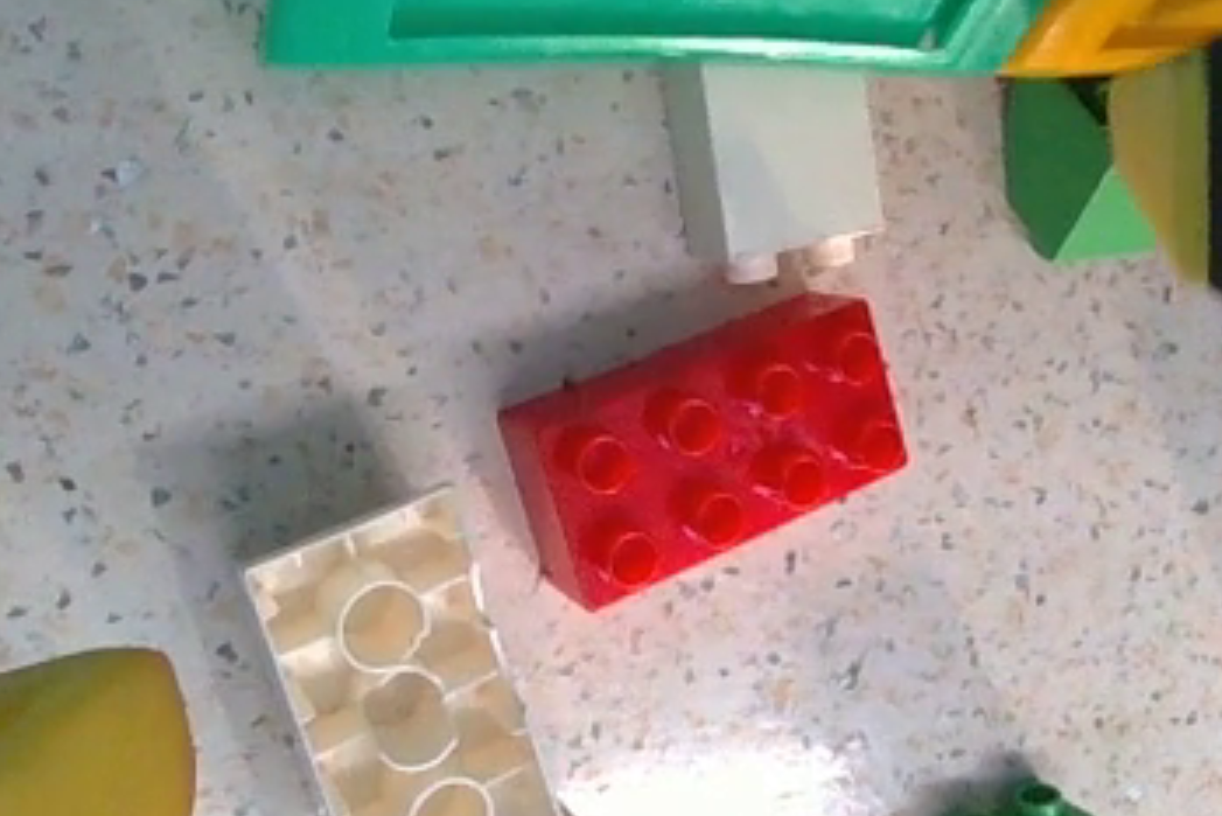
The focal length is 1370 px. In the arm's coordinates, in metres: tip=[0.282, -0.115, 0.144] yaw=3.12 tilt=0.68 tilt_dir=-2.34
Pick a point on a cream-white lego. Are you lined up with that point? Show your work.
Cream-white lego: at (383, 642)
Going straight down, the gripper lands at: (314, 453)
Gap right in the picture: about 0.005 m
Gap up in the picture: about -0.025 m
Picture right, in the arm's axes = (cos(yaw), sin(yaw)) = (cos(3.12), sin(3.12)) = (-1.000, 0.022)
Picture up, in the arm's axes = (-sin(yaw), cos(yaw)) = (-0.022, -1.000)
Move = gap right * picture right + gap up * picture up = 0.005 * (-1.000, 0.022) + (-0.025) * (-0.022, -1.000) = (-0.004, 0.025) m
Goal = tip + move = (0.282, -0.115) + (-0.004, 0.025) = (0.278, -0.090) m
Distance to move = sqrt((-0.004)^2 + 0.025^2) = 0.025 m
Lined up (within 0.02 m)? 0.025 >= 0.02, so no
